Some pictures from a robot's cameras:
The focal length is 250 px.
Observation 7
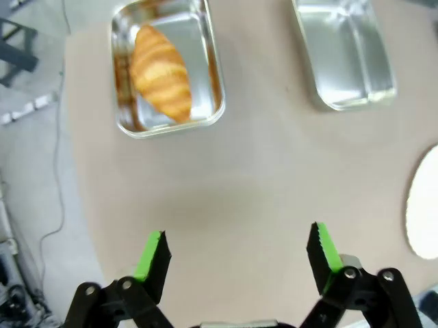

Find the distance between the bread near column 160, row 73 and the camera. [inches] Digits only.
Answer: 10.6
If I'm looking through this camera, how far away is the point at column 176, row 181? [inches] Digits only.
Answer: 13.0
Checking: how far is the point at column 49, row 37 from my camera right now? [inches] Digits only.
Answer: 45.1
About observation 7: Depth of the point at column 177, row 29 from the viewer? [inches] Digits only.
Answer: 12.2
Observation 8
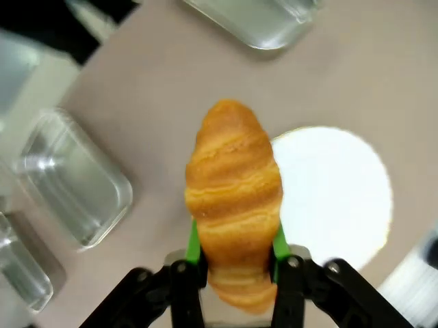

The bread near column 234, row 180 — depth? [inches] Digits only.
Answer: 4.5
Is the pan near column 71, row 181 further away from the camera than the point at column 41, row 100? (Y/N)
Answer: N
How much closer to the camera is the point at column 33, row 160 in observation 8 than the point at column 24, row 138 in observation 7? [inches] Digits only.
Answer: 34.3
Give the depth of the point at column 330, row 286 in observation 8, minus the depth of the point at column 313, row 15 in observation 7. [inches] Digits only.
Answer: -8.5
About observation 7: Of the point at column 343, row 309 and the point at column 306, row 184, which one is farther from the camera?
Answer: point at column 306, row 184
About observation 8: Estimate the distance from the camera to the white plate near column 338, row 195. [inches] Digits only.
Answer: 12.5
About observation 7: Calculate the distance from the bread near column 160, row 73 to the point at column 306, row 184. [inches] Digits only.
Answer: 9.4
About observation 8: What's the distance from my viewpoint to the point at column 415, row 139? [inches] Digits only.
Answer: 12.2
